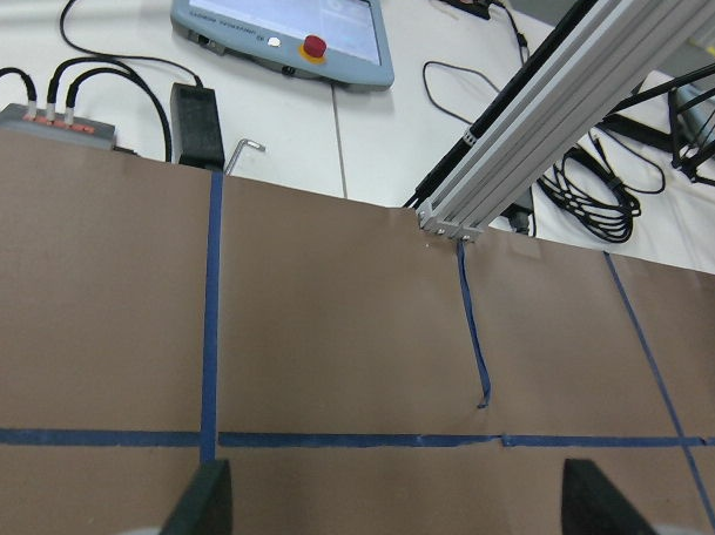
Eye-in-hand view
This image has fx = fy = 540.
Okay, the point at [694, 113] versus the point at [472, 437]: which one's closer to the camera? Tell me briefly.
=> It's the point at [472, 437].
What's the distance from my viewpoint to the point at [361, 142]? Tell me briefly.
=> The camera is 71.2 cm from the point at [361, 142].
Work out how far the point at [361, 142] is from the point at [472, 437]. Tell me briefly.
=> About 40.8 cm apart.
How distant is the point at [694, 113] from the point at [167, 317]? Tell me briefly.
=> About 122.9 cm apart.
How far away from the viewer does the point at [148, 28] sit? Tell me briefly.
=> That's 65.1 cm.
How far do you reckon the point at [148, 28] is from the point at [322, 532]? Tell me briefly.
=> That's roughly 58.8 cm.
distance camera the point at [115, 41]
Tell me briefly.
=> The camera is 61.8 cm from the point at [115, 41].
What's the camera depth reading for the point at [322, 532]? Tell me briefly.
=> About 36.8 cm.
